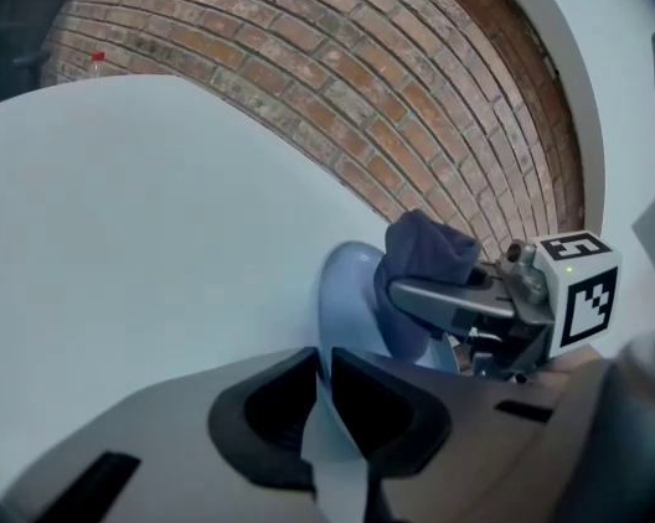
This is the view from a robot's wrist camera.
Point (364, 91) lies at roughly 12.3 in from the camera.
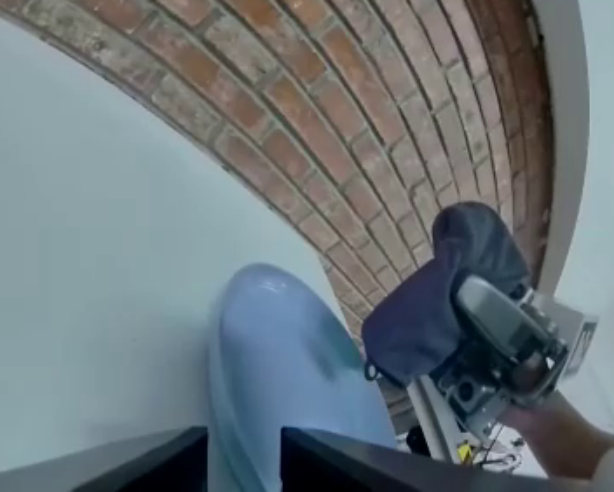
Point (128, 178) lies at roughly 8.2 in from the camera.
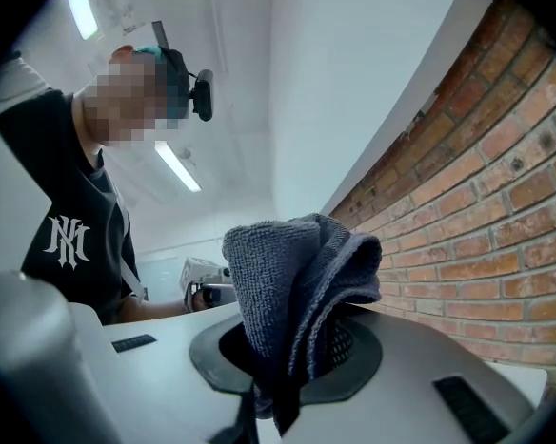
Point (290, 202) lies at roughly 55.7 in from the camera.
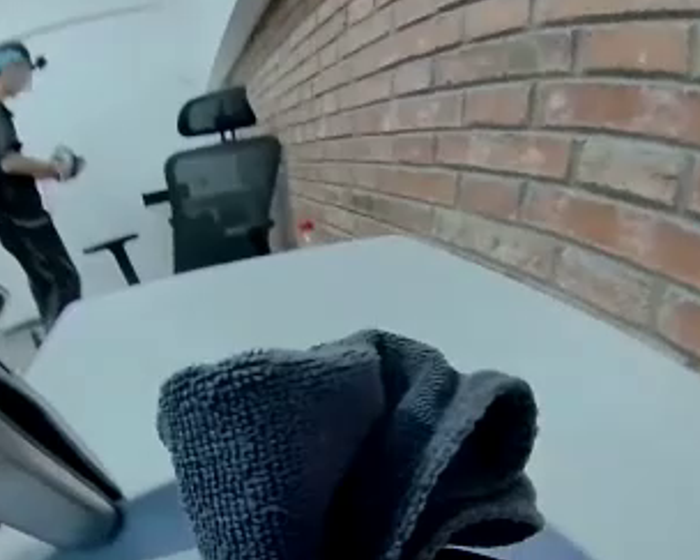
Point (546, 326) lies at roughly 13.0 in from the camera.
